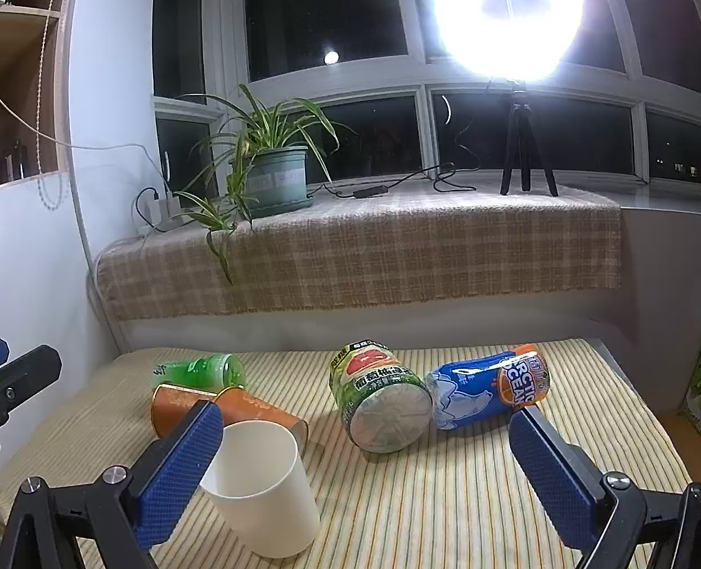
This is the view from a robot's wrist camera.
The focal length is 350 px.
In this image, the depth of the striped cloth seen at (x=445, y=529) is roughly 8.4 inches.
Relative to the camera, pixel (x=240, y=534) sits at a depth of 7.6 inches.
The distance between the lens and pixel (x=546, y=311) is 18.0 inches.
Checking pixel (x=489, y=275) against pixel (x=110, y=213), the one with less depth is pixel (x=489, y=275).
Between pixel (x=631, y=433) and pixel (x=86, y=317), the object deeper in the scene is pixel (x=86, y=317).
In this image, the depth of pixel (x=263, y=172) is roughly 22.6 inches.
